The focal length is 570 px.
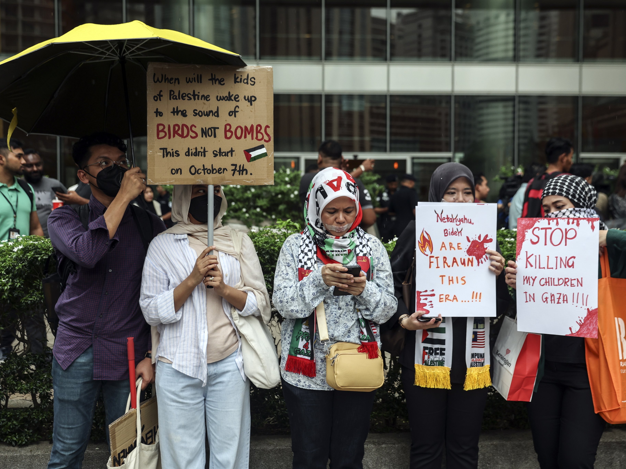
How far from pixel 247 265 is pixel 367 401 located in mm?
943

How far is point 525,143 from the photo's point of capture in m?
14.9

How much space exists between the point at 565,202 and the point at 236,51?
12880mm

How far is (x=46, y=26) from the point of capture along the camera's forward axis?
1443cm

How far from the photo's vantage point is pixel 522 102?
1479cm

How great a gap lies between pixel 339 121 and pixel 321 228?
1209 cm

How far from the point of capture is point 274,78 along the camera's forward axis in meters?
15.4

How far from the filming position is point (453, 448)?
3120 millimetres

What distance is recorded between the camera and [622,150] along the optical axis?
48.6 feet

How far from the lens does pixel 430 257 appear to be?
3014 millimetres

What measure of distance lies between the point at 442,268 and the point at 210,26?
13224mm

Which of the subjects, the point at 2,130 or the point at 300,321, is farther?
the point at 2,130

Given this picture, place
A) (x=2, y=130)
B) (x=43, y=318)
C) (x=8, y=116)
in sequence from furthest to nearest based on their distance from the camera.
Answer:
(x=2, y=130) → (x=43, y=318) → (x=8, y=116)

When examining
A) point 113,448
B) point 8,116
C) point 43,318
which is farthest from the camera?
point 43,318

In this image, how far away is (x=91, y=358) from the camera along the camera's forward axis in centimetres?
292

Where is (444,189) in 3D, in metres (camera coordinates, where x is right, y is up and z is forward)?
(0.72, 0.25, 3.12)

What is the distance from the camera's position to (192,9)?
571 inches

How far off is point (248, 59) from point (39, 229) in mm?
9796

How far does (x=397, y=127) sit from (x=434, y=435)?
1235 cm

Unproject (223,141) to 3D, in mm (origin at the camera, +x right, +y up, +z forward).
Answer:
(-450, 469, 2900)

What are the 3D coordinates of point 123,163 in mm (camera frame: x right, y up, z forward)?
(-987, 370, 3010)

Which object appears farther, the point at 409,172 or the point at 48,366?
the point at 409,172
